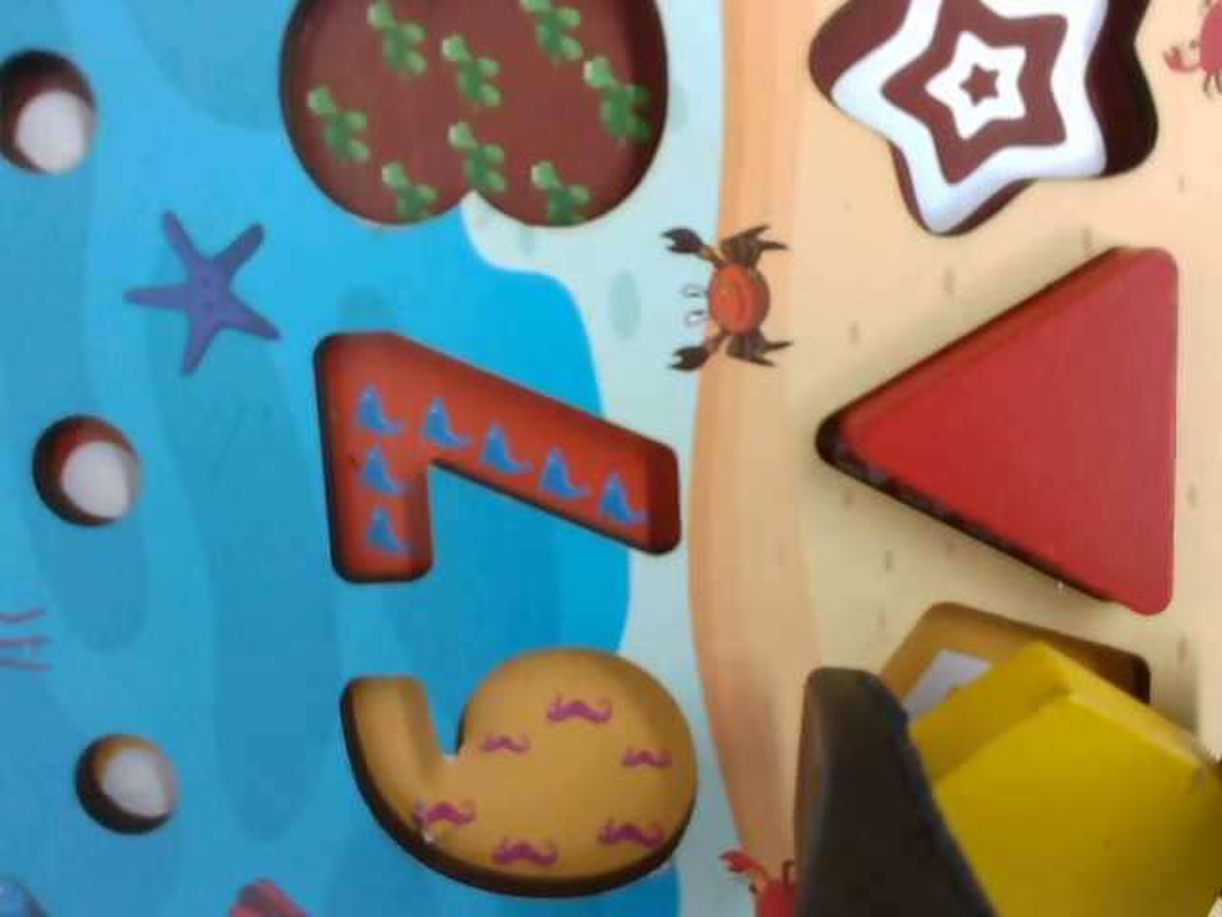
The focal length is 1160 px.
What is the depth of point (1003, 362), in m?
0.12
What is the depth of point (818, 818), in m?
0.08
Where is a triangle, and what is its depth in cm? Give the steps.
Position in the image: (1028, 434)
Endpoints: (822, 425), (1175, 432)
Span in the image = √((1175 - 822)² + (432 - 425)²) = 353 px
Physical span ≈ 3.5 cm
Distance = focal length · physical span / span in the image = 1160 · 3.5 / 353 = 11.5 cm
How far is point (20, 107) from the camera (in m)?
0.13
